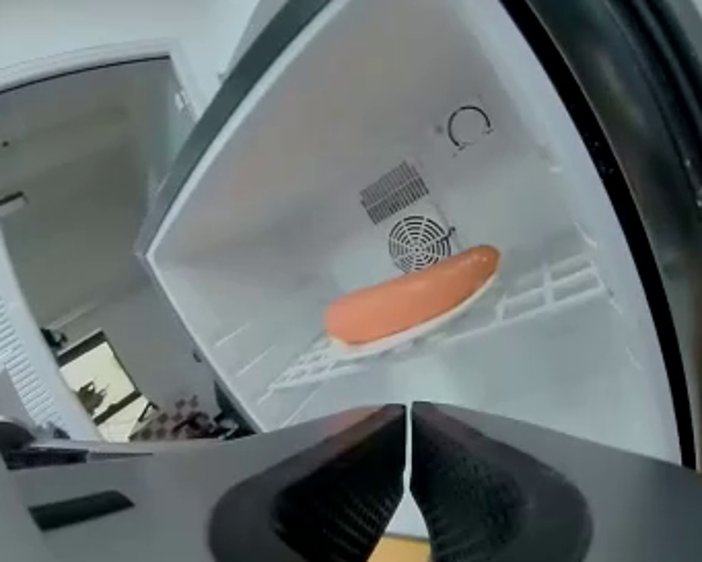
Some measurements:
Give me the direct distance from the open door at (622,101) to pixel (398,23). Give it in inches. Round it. 5 in
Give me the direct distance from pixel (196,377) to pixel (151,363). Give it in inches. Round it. 15 in
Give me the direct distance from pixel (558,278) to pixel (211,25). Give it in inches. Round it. 71 in
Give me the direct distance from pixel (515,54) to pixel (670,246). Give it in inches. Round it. 4 in
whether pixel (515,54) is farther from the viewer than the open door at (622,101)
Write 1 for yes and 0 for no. 1
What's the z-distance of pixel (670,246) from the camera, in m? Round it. 0.07 m
